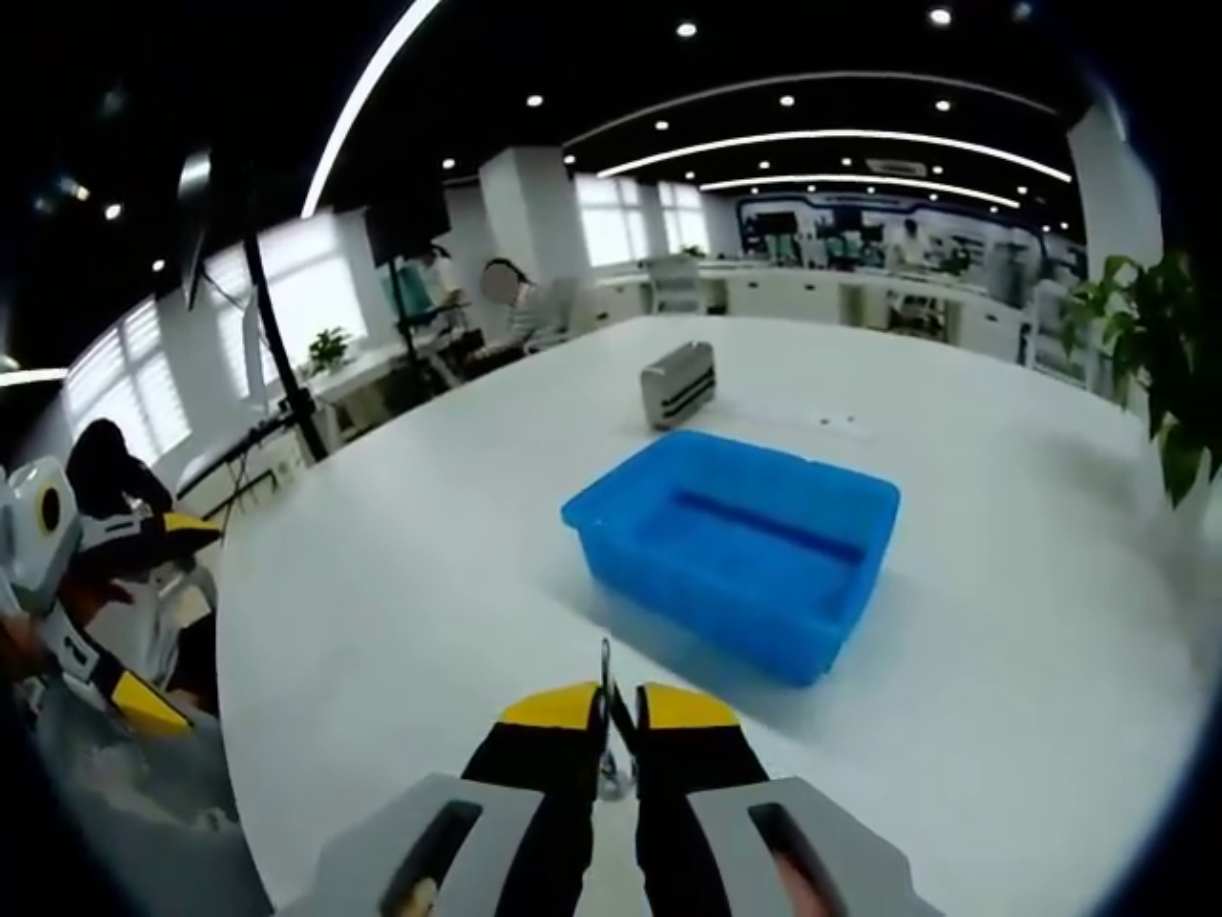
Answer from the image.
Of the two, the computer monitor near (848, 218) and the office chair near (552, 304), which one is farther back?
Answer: computer monitor
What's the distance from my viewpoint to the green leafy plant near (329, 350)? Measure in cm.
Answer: 231.2
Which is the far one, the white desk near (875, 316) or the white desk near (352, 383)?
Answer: white desk near (875, 316)
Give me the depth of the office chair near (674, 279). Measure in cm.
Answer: 267.8
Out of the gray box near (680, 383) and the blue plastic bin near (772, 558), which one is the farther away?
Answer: gray box
